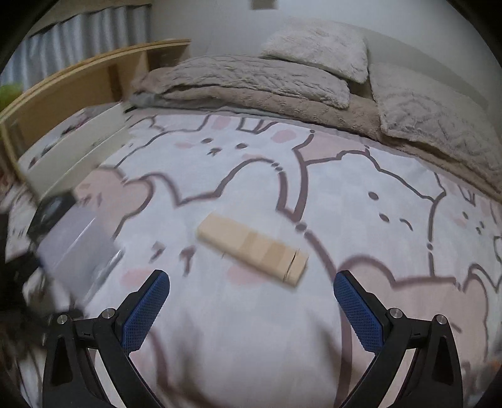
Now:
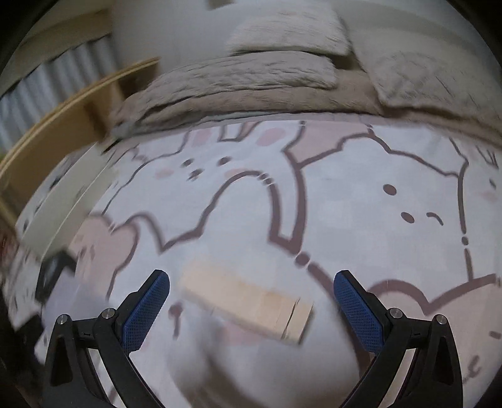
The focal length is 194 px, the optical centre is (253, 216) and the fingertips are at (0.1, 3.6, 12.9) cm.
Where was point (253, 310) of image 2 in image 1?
[261, 253]
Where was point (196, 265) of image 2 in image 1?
[215, 217]
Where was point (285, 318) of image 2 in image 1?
[287, 262]
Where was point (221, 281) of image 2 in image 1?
[237, 230]
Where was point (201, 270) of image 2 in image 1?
[219, 221]
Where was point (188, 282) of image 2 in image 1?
[203, 227]
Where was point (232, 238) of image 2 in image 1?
[245, 203]
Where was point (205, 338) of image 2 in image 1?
[214, 277]
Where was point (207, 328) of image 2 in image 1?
[218, 268]
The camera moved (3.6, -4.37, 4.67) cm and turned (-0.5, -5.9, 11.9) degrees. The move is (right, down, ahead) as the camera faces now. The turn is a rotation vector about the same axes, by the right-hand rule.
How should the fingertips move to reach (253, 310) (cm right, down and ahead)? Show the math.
In image 1: (261, 253)
Lens distortion: too large to triangulate
Depth by eye ~ 14.3 cm
Right of the camera ~ 0.0 cm
Down from the camera ~ 7.5 cm
Offset = (right, down, depth) - fingertips = (0.0, 7.5, 14.3) - (0.1, 3.6, 12.9) = (-0.1, 3.9, 1.4) cm
Is that point where the fingertips would close? no
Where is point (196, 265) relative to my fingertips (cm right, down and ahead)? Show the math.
In image 1: (215, 217)
Lens distortion: too large to triangulate
Depth by eye ~ 18.2 cm
Right of the camera ~ -5.6 cm
Down from the camera ~ 4.9 cm
Offset = (right, down, depth) - fingertips = (-5.6, 4.9, 18.2) - (0.1, 3.6, 12.9) = (-5.7, 1.3, 5.3) cm
Is that point where the fingertips would close? no
